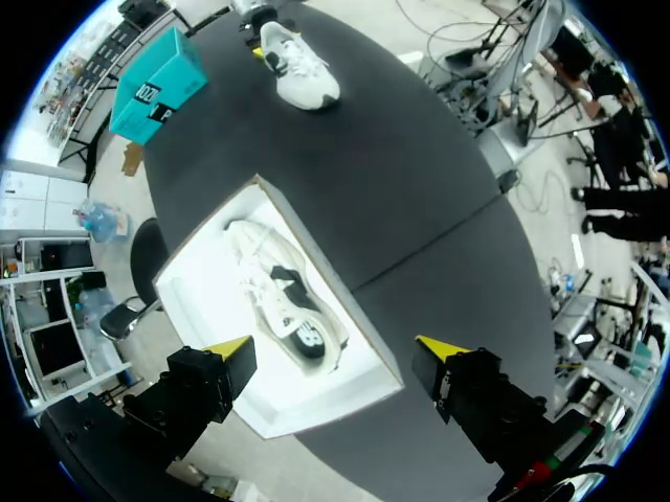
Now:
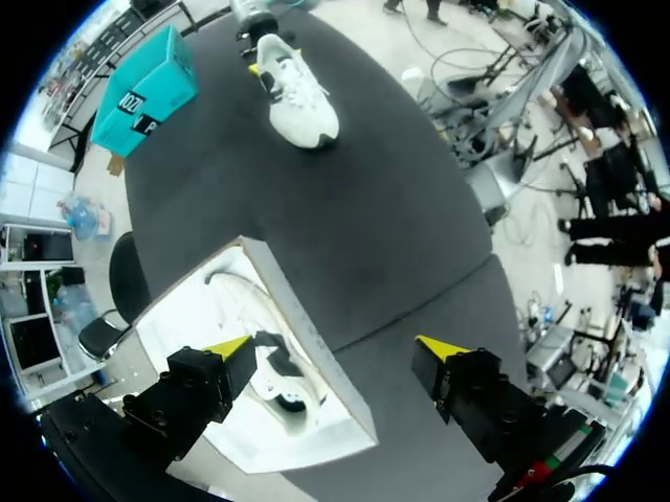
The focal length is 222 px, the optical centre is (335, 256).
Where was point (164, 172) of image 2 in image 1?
[183, 148]
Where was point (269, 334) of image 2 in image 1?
[285, 269]
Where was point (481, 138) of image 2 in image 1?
[484, 108]
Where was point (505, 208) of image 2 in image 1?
[516, 176]
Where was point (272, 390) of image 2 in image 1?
[289, 325]
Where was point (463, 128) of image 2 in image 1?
[466, 100]
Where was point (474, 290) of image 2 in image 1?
[486, 227]
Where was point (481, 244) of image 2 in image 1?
[486, 183]
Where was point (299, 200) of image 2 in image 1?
[310, 152]
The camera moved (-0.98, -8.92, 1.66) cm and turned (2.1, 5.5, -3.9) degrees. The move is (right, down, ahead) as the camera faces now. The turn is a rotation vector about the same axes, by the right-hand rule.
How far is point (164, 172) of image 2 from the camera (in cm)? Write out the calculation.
In image 1: (183, 148)
Lens distortion: too large to triangulate
Depth ~ 36.2 cm
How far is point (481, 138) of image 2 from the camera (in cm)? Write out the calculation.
In image 1: (484, 108)
Lens distortion: too large to triangulate
Depth ~ 88.5 cm
